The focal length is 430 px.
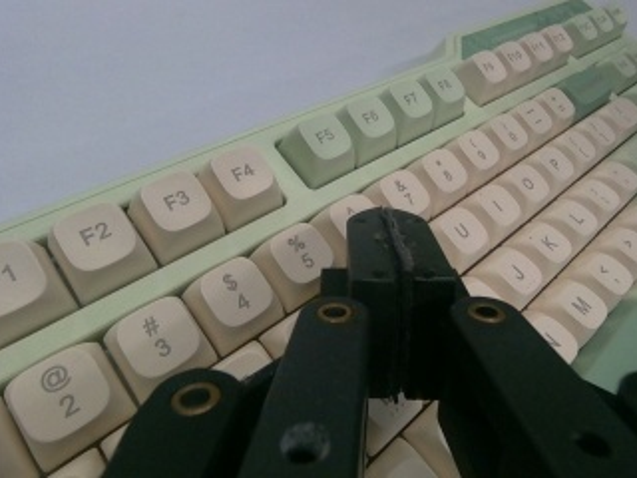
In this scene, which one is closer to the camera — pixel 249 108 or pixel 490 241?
pixel 490 241

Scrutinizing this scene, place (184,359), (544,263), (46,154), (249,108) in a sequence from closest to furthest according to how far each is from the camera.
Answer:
(184,359) < (544,263) < (46,154) < (249,108)

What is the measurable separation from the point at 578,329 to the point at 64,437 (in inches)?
4.89

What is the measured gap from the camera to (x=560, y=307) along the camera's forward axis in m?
0.120

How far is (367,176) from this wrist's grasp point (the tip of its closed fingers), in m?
0.031

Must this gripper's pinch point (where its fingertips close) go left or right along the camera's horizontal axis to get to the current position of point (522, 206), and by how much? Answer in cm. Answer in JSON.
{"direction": "right", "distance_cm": 5.3}

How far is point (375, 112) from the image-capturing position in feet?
0.448

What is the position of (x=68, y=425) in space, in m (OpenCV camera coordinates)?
(-0.045, 0.034, 0.079)

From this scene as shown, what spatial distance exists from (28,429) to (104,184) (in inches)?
3.48

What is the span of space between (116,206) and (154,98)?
3.67 inches

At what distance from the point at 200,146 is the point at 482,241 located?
109 millimetres

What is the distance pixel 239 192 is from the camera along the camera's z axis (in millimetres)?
111

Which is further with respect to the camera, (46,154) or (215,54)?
(215,54)

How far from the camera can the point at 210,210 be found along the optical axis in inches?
4.19

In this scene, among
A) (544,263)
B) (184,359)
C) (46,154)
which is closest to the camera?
(184,359)

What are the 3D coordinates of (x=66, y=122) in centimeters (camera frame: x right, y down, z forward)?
(-9.2, -4.3, 16.1)

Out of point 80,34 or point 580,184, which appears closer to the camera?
point 580,184

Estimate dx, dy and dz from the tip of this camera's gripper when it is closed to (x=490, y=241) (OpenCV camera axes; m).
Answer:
(0.038, -0.001, 0.019)

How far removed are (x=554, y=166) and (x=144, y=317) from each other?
0.467ft

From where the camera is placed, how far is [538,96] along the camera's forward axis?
0.553ft

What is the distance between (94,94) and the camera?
6.74 inches

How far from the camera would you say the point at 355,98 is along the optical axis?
0.148 meters

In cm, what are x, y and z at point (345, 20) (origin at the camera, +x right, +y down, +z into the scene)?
(1.5, -12.0, 23.6)

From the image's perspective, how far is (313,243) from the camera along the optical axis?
109 millimetres

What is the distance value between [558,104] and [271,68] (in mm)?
125

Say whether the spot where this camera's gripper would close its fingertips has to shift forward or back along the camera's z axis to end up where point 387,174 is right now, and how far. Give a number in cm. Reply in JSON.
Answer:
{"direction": "forward", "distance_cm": 2.6}

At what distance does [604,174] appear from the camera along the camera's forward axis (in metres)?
0.158
